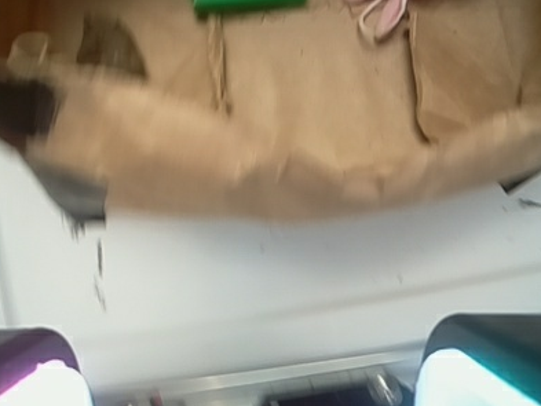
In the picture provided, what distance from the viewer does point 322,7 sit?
256 mm

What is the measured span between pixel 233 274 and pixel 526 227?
0.524ft

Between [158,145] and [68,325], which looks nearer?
[158,145]

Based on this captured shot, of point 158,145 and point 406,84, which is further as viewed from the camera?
point 406,84

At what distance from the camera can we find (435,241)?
0.247 m

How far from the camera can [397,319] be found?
0.244 m

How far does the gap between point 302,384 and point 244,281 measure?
0.205ft

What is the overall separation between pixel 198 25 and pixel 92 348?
0.188 metres

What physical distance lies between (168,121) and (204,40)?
140 mm

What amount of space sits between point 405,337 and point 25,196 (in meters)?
0.225

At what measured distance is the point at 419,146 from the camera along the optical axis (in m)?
0.252

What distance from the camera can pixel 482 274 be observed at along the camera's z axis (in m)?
0.246

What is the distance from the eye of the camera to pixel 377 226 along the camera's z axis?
24.7cm

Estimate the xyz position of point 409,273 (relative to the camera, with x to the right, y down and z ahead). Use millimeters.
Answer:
(74, 37, 246)

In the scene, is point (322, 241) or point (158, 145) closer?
point (158, 145)

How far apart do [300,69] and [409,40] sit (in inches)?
2.47

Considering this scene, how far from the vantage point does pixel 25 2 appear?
0.219m

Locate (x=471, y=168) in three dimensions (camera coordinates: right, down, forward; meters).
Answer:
(0.058, -0.010, 0.132)

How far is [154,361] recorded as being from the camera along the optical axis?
0.797 ft

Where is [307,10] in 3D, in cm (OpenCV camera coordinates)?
(2.1, -10.8, 25.5)

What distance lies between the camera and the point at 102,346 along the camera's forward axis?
243 mm
